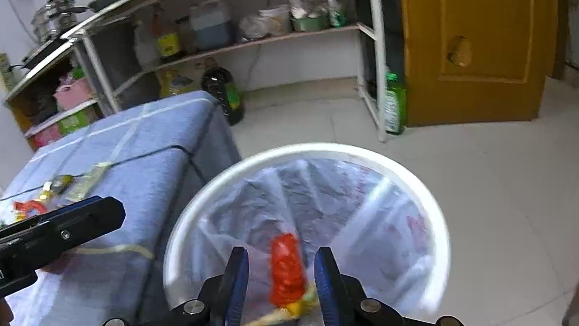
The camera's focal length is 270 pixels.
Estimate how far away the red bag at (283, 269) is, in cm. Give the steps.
Physical span ≈ 4.1 cm
Opposite edges: (271, 269), (303, 270)
Span in pixels = √((303 − 271)² + (270 − 269)²) = 32 px
Distance from the camera = focal length × physical span / span in pixels = 270 × 4.1 / 32 = 34.6 cm
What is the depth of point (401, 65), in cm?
84.8
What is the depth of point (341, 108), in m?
1.178
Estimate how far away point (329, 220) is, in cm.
32.7
